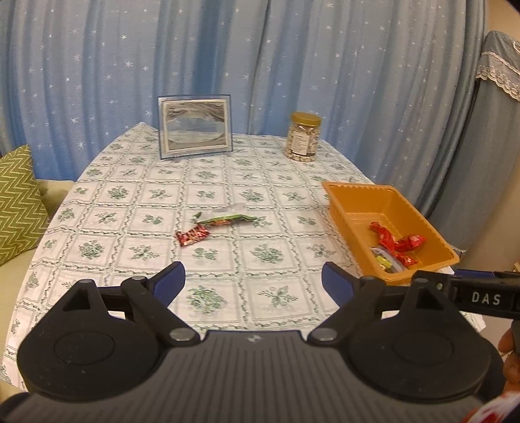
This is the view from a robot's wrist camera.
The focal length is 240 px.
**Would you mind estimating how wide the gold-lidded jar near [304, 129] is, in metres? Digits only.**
0.097

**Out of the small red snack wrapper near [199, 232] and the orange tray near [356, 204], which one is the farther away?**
orange tray

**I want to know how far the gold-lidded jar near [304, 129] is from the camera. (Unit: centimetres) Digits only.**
70.0

